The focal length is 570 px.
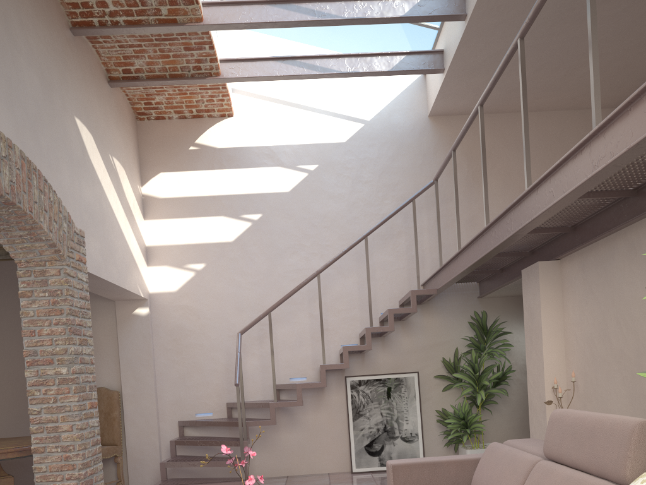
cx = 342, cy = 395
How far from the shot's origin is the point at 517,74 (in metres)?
6.09

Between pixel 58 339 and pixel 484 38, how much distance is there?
470 centimetres

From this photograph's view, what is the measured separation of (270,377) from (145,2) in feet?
12.7

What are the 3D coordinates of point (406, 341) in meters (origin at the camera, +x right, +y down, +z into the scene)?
(0.79, -0.67, 7.03)

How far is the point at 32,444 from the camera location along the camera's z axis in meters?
4.60

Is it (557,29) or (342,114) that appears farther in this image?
(342,114)

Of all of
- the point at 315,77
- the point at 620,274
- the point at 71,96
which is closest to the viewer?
the point at 620,274

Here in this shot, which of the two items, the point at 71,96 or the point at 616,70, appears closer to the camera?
the point at 71,96

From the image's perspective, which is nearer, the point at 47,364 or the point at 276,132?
the point at 47,364

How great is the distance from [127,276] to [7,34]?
8.22 ft

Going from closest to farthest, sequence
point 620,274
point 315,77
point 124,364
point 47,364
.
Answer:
point 620,274, point 47,364, point 315,77, point 124,364

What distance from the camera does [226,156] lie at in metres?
6.87

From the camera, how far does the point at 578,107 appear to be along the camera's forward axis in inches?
275

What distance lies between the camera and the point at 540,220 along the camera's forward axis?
341cm

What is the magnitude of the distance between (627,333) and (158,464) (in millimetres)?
5263

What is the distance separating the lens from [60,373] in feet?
15.1

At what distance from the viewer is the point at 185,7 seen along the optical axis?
16.1ft

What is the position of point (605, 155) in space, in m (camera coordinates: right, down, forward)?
(1.19, -1.08, 2.58)

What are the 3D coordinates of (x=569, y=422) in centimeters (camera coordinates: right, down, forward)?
(106, 13, 266)

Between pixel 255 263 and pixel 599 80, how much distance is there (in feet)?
15.9

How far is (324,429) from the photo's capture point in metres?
7.02

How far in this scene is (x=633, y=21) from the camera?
5.25 meters

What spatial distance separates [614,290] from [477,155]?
3.79 m
